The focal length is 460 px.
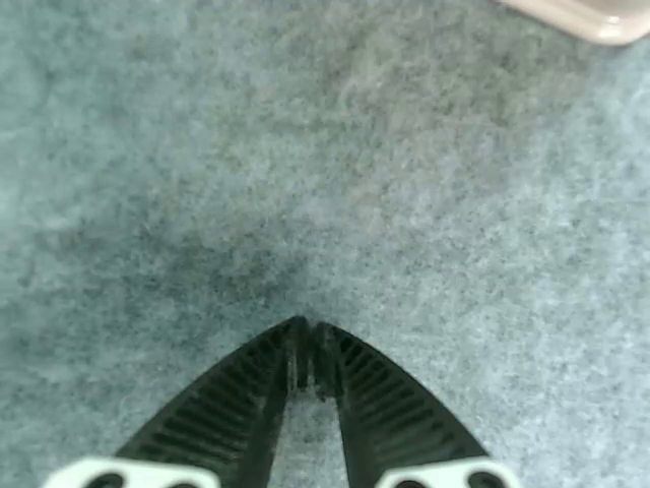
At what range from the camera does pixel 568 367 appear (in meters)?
0.147

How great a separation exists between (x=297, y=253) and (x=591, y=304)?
0.094m

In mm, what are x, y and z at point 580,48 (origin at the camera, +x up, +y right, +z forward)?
(60, 82, 146)

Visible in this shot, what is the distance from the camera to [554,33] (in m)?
0.147

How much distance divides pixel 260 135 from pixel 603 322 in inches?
4.87

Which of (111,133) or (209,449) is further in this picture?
(111,133)

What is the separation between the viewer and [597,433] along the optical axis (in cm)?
14.7

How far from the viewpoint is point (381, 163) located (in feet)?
0.481

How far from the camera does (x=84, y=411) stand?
0.479ft

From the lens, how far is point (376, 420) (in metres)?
0.092

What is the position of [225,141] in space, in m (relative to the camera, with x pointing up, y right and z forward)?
(0.031, -0.030, 0.146)

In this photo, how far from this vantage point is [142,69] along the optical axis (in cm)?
14.6

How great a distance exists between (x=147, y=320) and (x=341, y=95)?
0.094 metres

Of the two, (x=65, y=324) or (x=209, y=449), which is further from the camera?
(x=65, y=324)

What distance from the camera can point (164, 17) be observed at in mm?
146

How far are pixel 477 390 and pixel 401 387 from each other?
59mm
